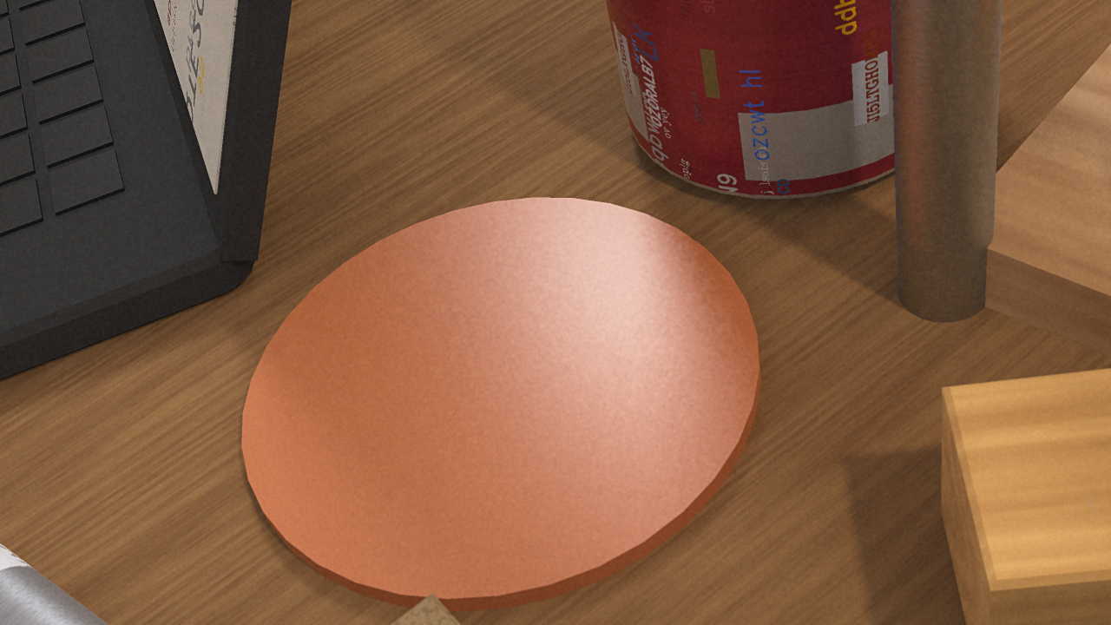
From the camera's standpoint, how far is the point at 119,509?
282 millimetres

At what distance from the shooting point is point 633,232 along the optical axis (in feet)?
0.996

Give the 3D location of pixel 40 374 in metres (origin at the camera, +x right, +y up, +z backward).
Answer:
(-0.109, -0.013, -0.312)

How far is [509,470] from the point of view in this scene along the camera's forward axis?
0.873ft

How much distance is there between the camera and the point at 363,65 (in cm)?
37.1

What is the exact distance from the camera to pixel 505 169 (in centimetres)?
33.2

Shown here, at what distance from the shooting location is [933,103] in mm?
241

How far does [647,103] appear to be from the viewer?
0.305m

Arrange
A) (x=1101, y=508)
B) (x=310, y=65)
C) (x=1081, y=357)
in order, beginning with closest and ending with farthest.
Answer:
(x=1101, y=508) → (x=1081, y=357) → (x=310, y=65)

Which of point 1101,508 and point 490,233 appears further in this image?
point 490,233

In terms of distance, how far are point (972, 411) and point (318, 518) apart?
117 millimetres

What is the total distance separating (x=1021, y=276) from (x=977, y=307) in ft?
0.041

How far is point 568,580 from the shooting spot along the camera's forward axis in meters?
0.248

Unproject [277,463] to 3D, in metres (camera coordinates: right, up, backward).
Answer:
(-0.052, -0.028, -0.277)

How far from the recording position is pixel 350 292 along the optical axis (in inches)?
12.08

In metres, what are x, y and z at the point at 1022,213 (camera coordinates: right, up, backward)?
(0.086, 0.018, -0.272)

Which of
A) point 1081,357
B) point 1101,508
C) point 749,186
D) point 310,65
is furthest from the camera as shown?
point 310,65

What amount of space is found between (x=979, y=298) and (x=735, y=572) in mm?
73

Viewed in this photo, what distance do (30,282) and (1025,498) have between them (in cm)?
21.1

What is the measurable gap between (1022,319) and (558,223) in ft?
0.313

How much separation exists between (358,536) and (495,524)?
0.081ft

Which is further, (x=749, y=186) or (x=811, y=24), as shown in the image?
(x=749, y=186)
